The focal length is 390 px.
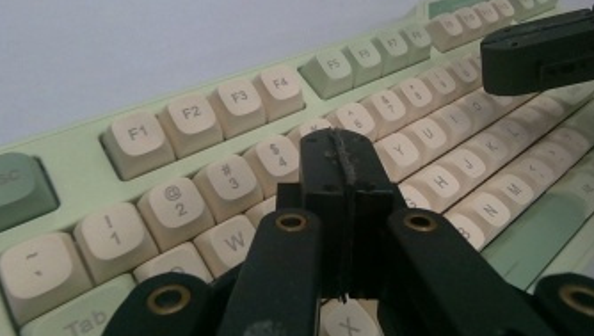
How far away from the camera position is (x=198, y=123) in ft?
0.426

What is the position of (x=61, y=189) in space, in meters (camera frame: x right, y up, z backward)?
(-0.071, -0.006, -0.115)

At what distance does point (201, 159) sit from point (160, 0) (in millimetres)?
142

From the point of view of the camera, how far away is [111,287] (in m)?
0.100

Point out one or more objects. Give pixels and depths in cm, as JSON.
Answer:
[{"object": "keyboard", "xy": [184, 121], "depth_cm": 12.8}]

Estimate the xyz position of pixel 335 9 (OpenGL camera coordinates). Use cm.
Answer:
(2.6, 10.9, -26.2)

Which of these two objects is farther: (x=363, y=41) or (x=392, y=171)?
(x=363, y=41)

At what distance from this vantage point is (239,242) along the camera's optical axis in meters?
0.116

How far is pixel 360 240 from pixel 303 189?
0.051 ft

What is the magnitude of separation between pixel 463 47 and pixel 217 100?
0.149 m

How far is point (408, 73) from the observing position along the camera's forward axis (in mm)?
188

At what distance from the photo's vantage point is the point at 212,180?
121 mm

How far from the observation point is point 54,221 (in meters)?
0.110

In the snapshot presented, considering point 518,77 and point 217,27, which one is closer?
point 518,77

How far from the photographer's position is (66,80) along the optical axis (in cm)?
17.6

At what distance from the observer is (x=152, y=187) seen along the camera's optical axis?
0.123m

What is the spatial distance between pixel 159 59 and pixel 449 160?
0.489ft
